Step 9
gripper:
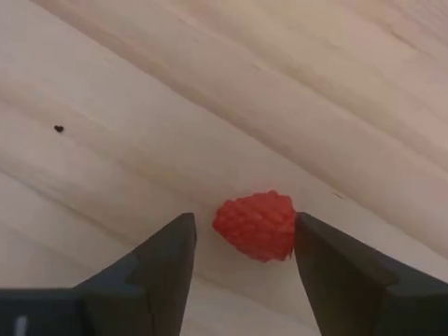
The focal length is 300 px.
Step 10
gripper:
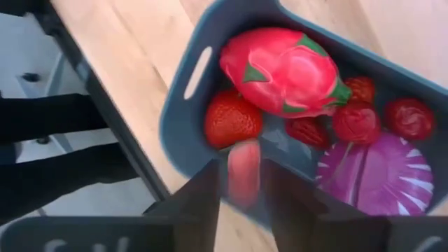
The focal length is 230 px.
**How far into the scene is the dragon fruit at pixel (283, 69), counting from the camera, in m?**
0.114 meters.

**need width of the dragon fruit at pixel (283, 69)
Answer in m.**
0.045 meters.

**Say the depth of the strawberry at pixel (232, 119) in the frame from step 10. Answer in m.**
0.140 meters.

